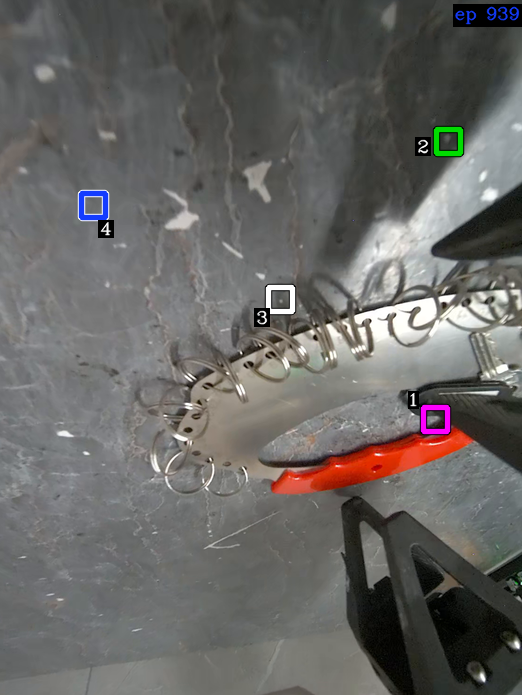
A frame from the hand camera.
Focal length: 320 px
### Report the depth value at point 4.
~88 mm.

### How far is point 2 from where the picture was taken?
~89 mm.

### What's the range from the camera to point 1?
~181 mm.

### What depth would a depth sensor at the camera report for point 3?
~116 mm.

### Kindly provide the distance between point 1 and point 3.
~122 mm.

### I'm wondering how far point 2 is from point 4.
~98 mm.

